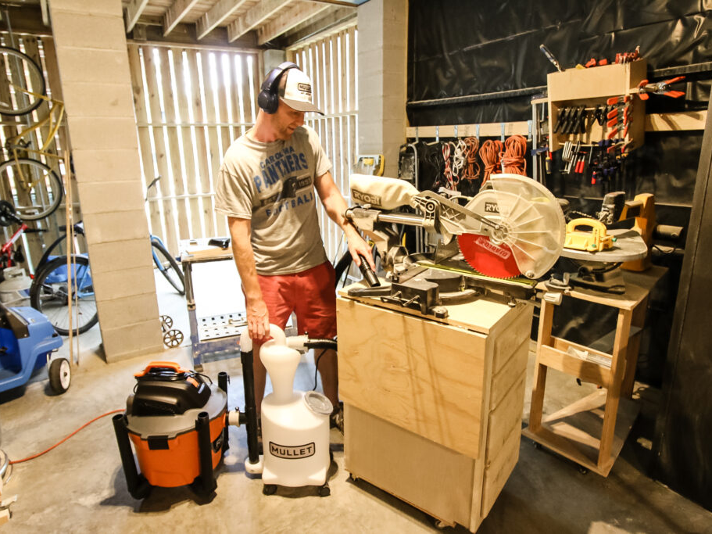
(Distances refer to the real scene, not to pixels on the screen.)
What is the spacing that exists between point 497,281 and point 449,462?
0.67 m

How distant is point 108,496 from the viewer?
6.57 ft

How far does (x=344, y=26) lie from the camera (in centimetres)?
460

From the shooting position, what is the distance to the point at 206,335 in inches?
129

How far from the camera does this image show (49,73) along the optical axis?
16.0ft

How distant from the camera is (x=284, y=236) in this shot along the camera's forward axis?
2.11 m

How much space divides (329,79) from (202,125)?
1.81m

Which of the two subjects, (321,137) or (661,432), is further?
(321,137)

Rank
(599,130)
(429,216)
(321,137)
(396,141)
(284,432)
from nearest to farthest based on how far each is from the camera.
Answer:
(429,216) < (284,432) < (599,130) < (396,141) < (321,137)

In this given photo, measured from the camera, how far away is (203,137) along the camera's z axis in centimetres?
598

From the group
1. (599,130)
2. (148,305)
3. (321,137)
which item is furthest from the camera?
(321,137)

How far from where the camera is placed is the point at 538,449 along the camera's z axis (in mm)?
2296

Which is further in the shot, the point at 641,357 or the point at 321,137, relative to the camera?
the point at 321,137

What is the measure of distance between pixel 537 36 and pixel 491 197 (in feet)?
6.54

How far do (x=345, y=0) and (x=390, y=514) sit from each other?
359cm

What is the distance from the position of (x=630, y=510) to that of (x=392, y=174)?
281cm

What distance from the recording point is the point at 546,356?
2.10 meters

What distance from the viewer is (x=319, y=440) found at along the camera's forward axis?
190 centimetres

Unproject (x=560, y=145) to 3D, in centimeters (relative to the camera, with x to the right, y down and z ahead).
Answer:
(119, -71, 276)

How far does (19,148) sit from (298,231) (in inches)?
163

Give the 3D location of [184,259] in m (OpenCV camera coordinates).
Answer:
(-1.11, -0.05, 2.97)

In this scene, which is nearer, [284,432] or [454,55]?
[284,432]

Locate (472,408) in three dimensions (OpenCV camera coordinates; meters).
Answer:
(0.38, 0.47, 1.54)
